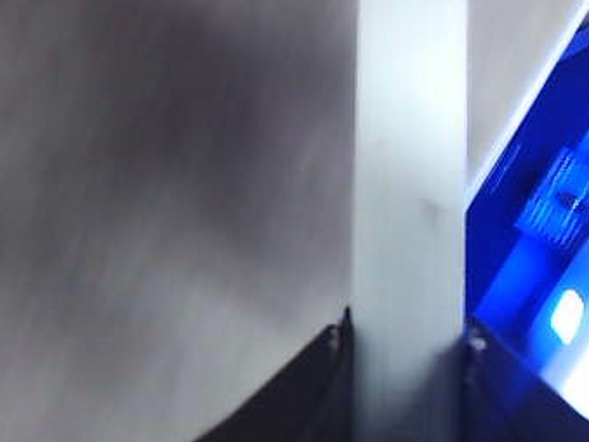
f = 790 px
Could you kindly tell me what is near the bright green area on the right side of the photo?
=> The brightly coloured area on the right is actually blue, not green.
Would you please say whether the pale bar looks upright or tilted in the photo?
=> Upright in the photo.
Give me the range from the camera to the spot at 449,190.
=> 11.6 cm
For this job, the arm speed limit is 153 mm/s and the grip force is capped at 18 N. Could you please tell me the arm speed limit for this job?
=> The arm speed limit for this job is 153 mm/s.
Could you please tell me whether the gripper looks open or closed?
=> Closed around a pale bar.
